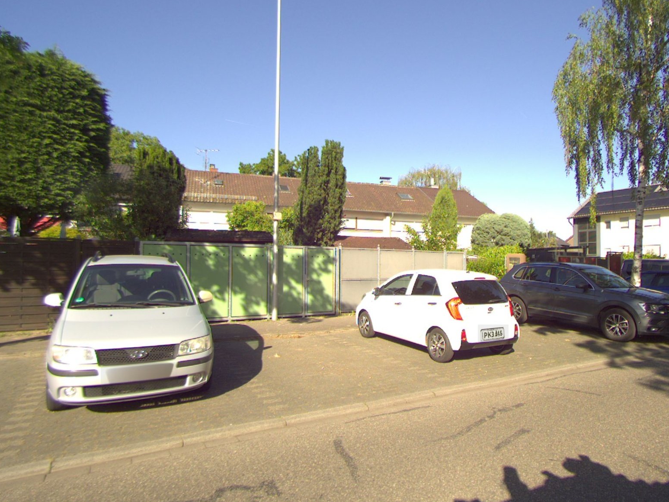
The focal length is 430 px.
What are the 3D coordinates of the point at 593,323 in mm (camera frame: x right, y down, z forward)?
(5909, 1576, 9440)

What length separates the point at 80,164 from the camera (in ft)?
48.9

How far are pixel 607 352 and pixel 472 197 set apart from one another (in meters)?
32.6

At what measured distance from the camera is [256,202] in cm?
3014

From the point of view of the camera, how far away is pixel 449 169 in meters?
46.2

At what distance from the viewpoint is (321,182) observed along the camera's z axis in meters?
12.7

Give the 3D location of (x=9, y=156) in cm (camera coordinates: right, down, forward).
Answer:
(-987, -274, 1347)

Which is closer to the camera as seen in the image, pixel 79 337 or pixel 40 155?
pixel 79 337

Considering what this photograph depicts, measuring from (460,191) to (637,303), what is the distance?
32944 mm

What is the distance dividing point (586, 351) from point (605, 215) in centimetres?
3865

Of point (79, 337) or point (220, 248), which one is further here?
point (220, 248)

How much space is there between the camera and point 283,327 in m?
10.4

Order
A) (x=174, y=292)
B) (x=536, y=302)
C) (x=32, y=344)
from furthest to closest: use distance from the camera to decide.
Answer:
(x=536, y=302) → (x=32, y=344) → (x=174, y=292)

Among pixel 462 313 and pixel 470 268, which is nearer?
pixel 462 313

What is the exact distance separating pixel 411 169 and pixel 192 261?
39.2 metres

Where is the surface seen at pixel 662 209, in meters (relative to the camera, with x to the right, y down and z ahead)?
(28.61, -3.49, 35.85)

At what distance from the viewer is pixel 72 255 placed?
9227 millimetres

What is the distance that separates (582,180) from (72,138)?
16.1m

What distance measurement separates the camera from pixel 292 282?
11510mm

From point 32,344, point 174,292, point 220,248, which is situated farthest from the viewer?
point 220,248

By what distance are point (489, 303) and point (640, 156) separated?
7.20 metres

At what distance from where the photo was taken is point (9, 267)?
8.70 m

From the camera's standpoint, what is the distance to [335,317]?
11957 mm
